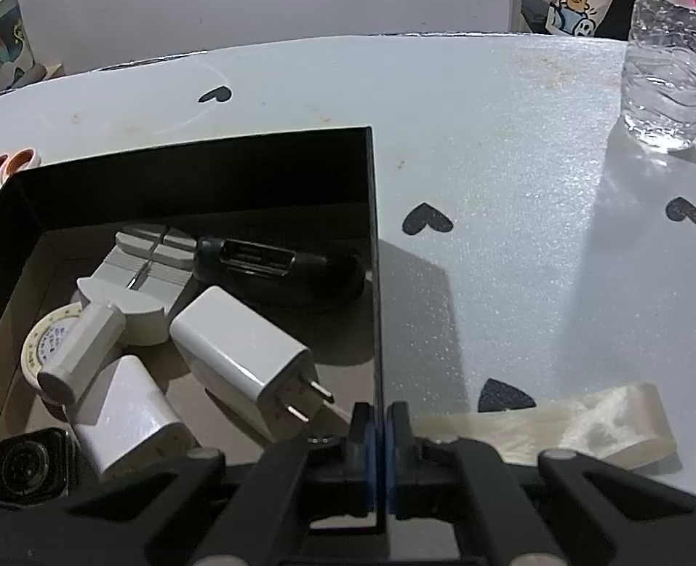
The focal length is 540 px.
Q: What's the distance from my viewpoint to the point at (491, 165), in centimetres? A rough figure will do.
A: around 32 cm
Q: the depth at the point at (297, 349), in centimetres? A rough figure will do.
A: around 19 cm
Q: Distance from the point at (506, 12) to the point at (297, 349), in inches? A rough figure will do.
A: around 44 in
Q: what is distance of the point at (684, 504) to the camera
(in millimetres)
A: around 61 mm
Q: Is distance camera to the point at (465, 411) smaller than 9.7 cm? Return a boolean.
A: false
